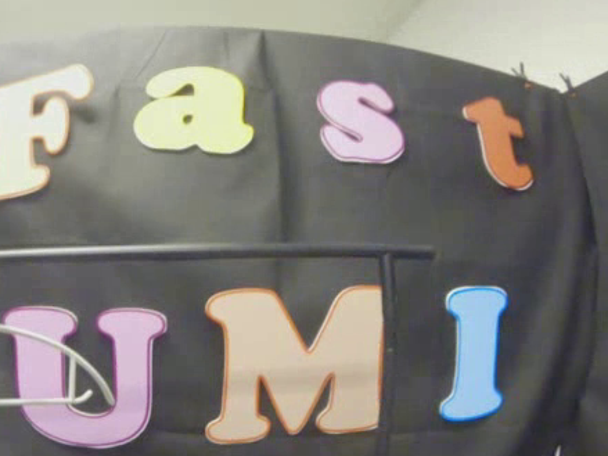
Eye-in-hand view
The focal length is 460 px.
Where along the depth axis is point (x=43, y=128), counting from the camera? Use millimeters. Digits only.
788

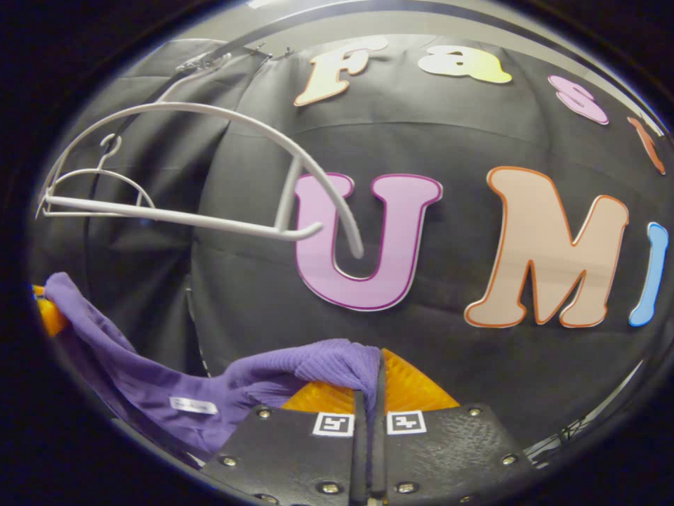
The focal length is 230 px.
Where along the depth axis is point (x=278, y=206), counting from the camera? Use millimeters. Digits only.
487

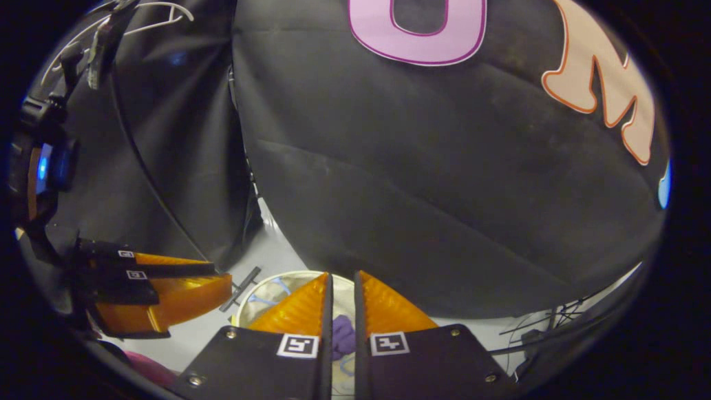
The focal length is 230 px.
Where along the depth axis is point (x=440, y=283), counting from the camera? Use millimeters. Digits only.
583

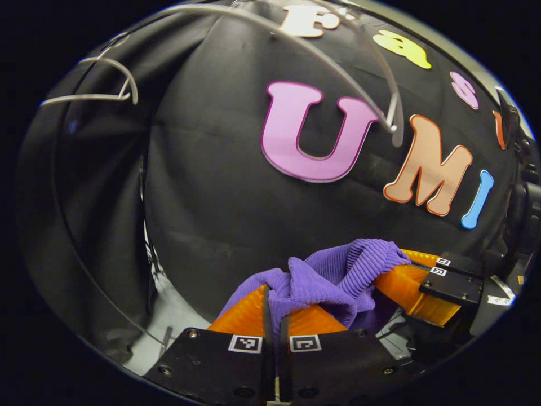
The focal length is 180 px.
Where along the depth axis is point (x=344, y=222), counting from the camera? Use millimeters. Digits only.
446

